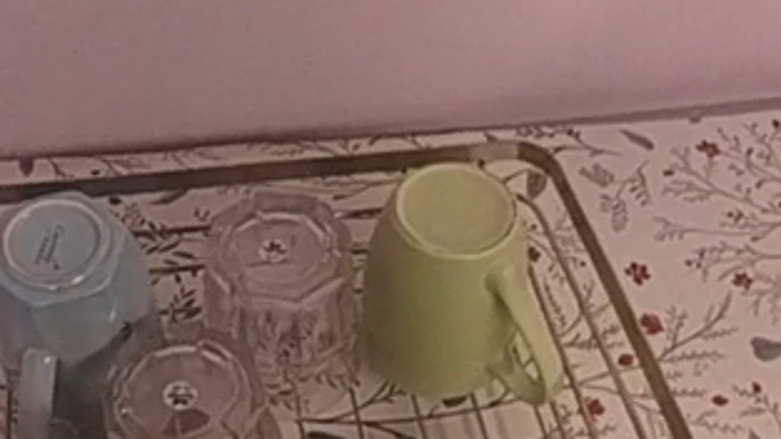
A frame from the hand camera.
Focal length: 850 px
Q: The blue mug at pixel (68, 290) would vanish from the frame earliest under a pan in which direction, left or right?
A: right
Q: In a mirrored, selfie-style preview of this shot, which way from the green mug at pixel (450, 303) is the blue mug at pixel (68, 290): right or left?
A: right
